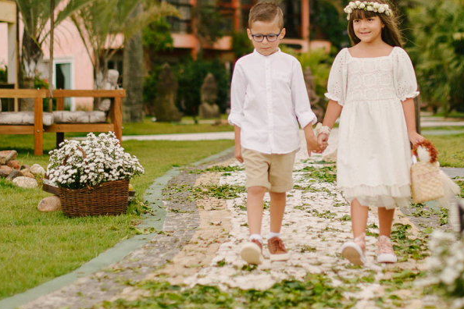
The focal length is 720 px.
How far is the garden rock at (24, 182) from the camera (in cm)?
667.6
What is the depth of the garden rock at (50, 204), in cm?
553.9
